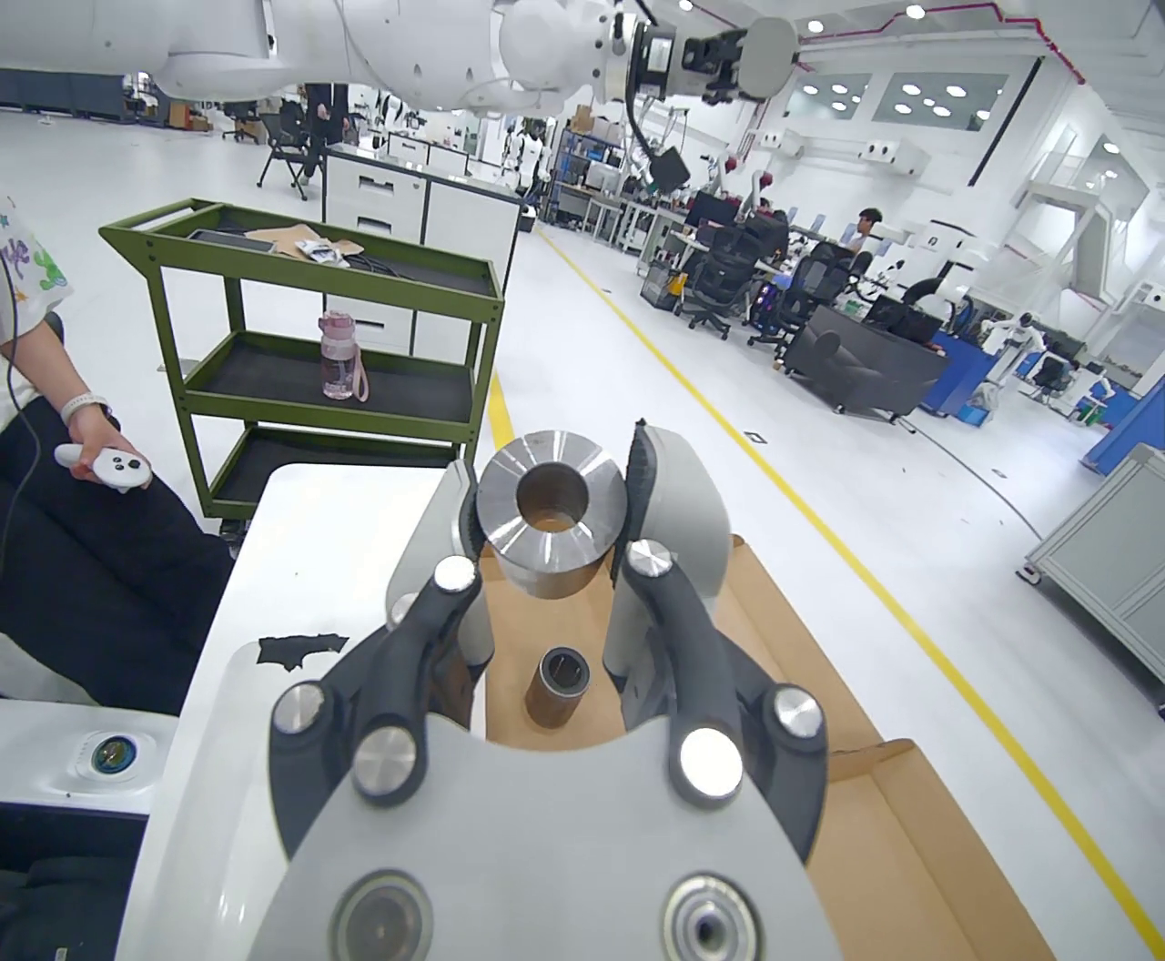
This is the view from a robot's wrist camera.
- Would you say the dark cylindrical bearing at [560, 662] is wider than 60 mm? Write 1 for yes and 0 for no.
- 0
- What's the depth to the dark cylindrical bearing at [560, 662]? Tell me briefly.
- The dark cylindrical bearing at [560, 662] sits about 425 mm away.
